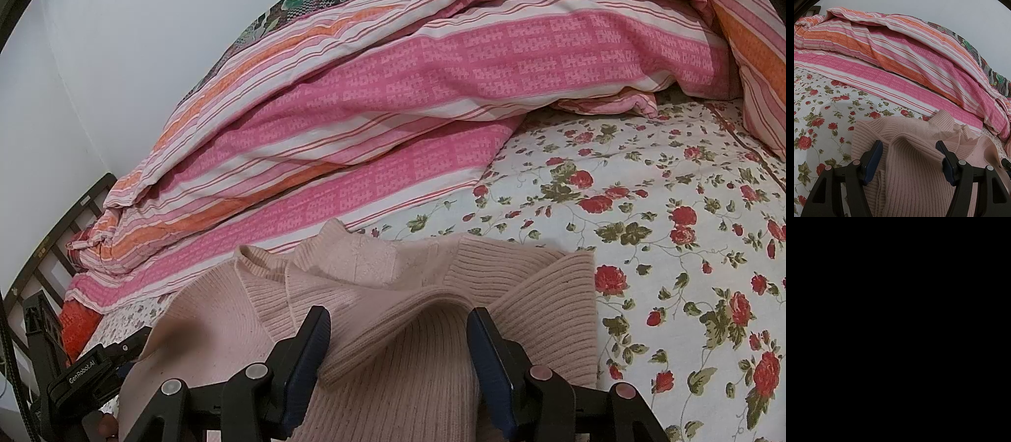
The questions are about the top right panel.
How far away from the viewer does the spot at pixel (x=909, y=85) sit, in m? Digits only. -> 0.278
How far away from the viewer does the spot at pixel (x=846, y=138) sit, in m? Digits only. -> 0.117
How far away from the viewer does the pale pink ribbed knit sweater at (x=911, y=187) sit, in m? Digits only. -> 0.084
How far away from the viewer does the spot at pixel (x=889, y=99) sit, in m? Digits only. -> 0.221
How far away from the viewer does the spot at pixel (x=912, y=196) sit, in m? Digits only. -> 0.076
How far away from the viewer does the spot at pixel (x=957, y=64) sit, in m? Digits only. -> 0.243
